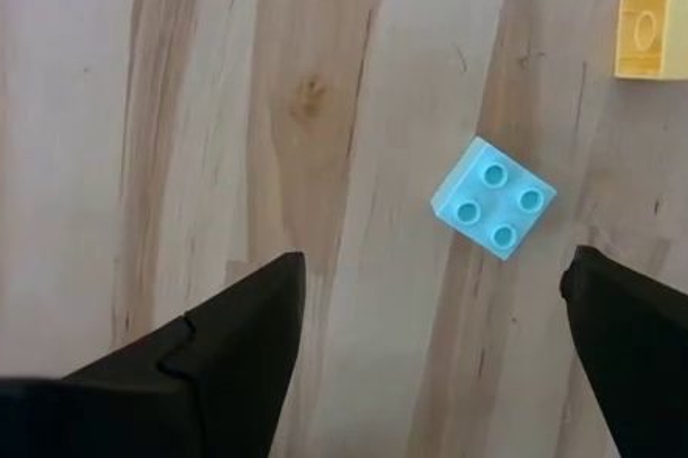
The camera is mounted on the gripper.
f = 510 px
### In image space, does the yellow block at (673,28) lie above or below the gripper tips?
above

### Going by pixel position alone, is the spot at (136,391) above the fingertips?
no

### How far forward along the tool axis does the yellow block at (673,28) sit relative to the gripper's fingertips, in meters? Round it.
0.07 m

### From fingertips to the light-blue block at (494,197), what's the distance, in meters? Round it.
0.08 m

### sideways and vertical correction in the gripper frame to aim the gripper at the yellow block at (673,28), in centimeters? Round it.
right 8 cm, up 5 cm

